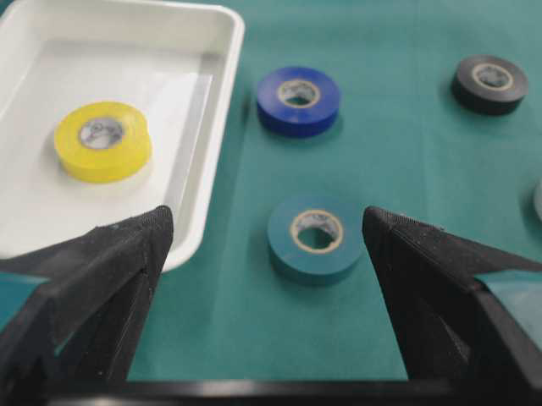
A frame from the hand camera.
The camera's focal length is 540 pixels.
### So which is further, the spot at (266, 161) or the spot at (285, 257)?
Depth comparison of the spot at (266, 161) and the spot at (285, 257): the farther is the spot at (266, 161).

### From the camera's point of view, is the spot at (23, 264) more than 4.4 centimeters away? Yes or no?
yes

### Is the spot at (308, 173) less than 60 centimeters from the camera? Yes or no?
yes

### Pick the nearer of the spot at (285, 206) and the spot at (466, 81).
Between the spot at (466, 81) and the spot at (285, 206), the nearer to the camera turns out to be the spot at (285, 206).

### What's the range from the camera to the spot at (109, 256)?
Looking through the camera, the spot at (109, 256) is about 11.4 centimeters away.

